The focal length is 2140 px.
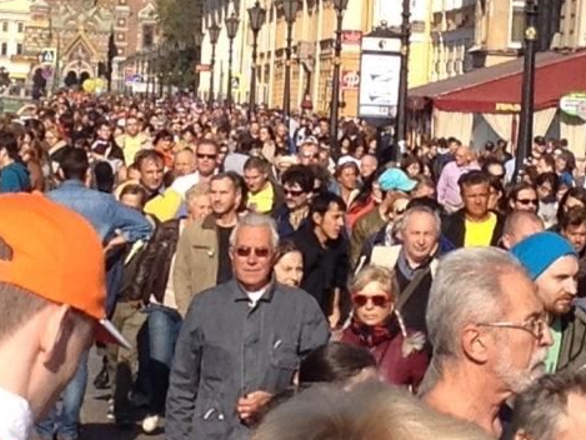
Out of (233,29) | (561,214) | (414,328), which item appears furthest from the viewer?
(233,29)

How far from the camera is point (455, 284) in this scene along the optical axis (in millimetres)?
5481

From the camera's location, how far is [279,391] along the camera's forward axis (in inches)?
310

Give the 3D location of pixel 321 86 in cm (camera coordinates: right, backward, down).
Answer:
(100, -7439, -462)

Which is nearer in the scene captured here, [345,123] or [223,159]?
[223,159]

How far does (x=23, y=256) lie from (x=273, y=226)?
5.43 m

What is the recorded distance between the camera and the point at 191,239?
1213 centimetres

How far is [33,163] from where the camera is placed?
56.7 ft

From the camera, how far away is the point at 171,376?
27.3 ft

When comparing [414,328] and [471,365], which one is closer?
[471,365]

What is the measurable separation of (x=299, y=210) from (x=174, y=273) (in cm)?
304

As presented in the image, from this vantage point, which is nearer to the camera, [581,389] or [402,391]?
[402,391]

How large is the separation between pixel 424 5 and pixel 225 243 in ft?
163

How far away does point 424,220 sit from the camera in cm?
982

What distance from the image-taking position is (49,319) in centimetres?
334

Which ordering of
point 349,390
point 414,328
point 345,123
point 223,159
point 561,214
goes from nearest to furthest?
1. point 349,390
2. point 414,328
3. point 561,214
4. point 223,159
5. point 345,123

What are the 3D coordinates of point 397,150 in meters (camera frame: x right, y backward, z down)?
(1.47, -30.12, -0.97)

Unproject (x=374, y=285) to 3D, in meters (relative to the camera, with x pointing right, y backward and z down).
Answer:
(0.30, -7.94, 0.24)

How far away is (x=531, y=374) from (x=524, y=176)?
1477 centimetres

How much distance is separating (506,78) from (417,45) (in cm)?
2224

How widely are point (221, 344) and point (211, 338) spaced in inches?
2.0

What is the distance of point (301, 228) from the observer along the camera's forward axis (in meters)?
13.5

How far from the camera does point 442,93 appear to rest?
37.7 m
